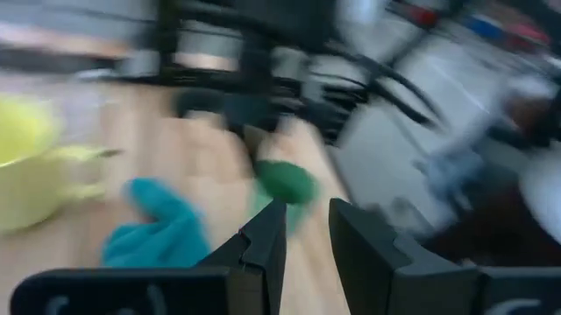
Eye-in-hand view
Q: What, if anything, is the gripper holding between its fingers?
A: The gripper isn't holding anything.
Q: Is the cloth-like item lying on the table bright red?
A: No, it's teal.
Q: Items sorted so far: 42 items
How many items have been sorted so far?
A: 42 items
Q: Robot, how far forward along the approach axis is the yellow mug at (25, 166) from your fingertips (mm)?
A: about 95 mm
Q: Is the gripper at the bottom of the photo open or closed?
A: Open
